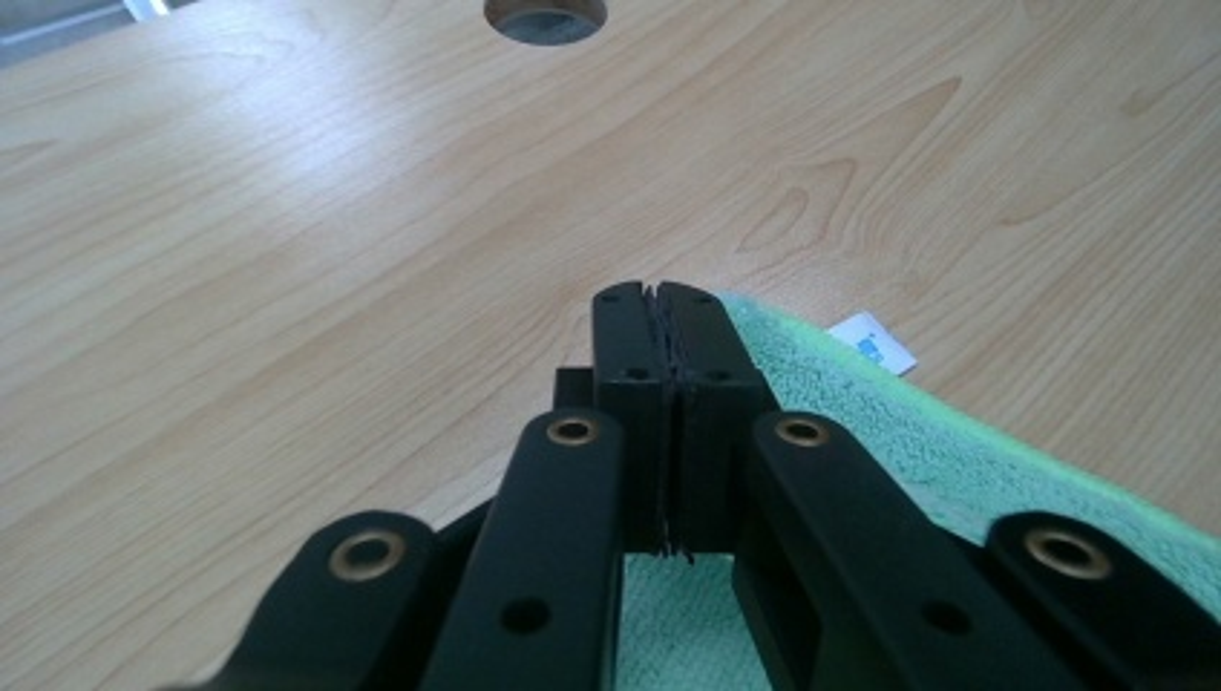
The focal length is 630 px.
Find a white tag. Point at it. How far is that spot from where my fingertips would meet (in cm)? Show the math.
Where the fingertips would meet: pixel (666, 357), depth ≈ 11.2 cm
White tag: pixel (862, 332), depth ≈ 17.8 cm
Forward = object depth - fingertip depth = 17.8 - 11.2 = 6.6 cm
Right of the fingertips ≈ 6.2 cm
Down from the fingertips ≈ -0.6 cm
Straight-line distance = sqrt(forward^2 + right^2 + down^2) = sqrt(6.6^2 + 6.2^2 + (-0.6)^2) = 9.1 cm
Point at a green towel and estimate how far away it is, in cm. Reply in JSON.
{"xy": [825, 372], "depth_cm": 16.0}
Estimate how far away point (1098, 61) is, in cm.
25.1
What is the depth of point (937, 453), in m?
0.15
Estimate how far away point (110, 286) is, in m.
0.17
